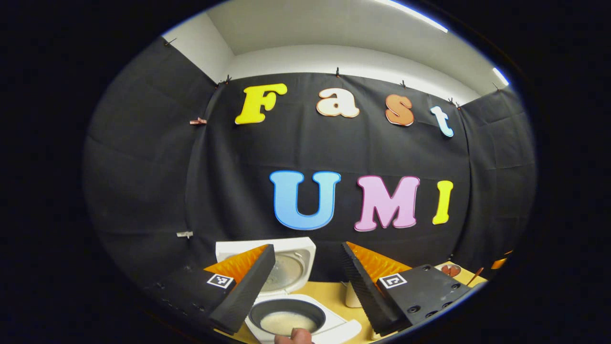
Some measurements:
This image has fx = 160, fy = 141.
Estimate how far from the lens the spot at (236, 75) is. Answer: 83.4 cm
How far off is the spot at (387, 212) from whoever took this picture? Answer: 63.2 cm
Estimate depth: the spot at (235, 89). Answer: 80.6 cm
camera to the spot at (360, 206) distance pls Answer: 64.9 cm
